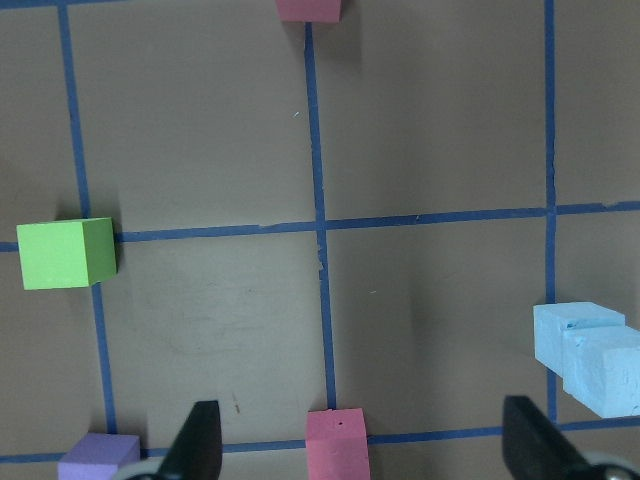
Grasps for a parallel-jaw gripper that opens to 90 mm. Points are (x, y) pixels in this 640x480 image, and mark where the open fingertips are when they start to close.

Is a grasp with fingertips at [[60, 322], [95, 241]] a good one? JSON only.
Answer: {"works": false, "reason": "finger_hits_object"}

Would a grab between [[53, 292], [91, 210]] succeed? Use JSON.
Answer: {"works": true}

